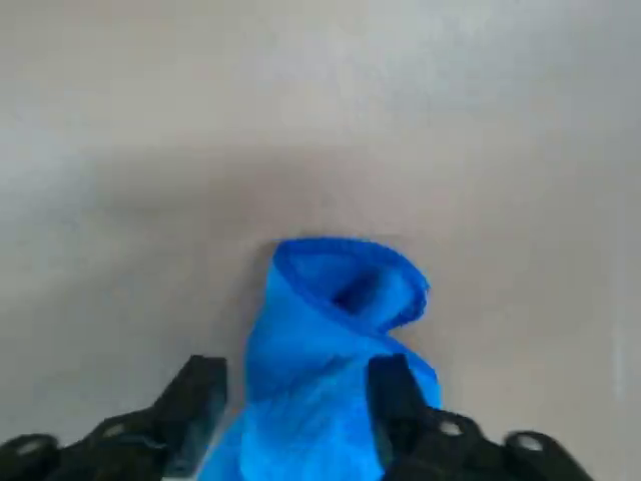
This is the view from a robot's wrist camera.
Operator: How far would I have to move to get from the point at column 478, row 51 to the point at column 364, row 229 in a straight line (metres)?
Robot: 0.095 m
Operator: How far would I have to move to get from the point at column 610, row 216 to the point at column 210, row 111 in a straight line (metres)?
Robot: 0.207 m
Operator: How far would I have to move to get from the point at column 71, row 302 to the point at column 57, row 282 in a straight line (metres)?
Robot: 0.011 m
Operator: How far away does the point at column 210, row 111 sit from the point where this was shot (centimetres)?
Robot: 16.8 cm
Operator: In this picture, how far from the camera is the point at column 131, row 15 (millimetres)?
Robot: 155 mm
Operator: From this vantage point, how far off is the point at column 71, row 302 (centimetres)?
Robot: 18.6 cm
